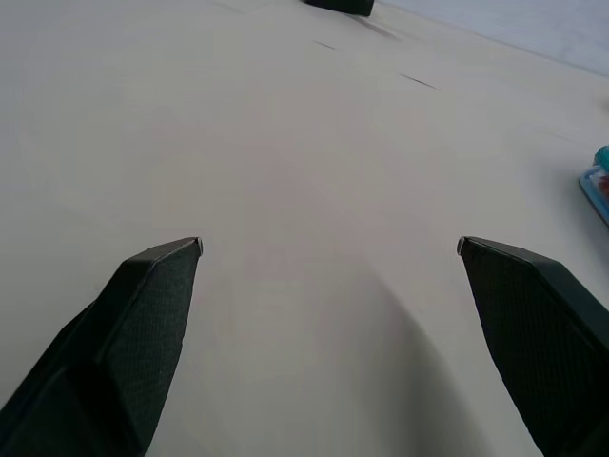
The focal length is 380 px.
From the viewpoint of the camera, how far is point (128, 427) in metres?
0.061

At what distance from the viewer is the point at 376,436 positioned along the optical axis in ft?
0.295

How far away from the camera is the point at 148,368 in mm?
67

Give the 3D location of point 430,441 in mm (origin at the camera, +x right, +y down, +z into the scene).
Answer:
(32, 52, 90)

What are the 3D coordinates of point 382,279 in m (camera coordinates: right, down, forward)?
(0.028, 0.017, 0.128)

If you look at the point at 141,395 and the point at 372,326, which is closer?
the point at 141,395

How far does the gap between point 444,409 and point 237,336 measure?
0.058 m

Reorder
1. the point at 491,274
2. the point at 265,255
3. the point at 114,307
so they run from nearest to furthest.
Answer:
1. the point at 114,307
2. the point at 491,274
3. the point at 265,255

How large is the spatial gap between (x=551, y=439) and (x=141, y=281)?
76mm

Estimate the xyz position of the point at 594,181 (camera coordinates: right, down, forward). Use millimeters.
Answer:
(163, -26, 205)

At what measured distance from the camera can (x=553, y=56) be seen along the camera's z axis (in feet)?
1.566

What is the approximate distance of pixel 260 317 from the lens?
108 millimetres

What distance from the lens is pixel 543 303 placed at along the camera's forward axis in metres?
0.066

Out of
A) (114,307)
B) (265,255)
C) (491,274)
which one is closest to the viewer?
(114,307)

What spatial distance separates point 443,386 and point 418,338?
0.015m

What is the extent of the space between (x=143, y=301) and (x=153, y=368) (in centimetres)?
1.4

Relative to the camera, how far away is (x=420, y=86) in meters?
0.294

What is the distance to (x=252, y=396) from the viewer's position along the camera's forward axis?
0.091 m

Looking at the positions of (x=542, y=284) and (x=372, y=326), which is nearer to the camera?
(x=542, y=284)

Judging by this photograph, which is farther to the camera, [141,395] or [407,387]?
[407,387]

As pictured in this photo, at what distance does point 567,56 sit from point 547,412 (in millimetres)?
564

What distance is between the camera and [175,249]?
0.082m

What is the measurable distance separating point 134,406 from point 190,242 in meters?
0.041
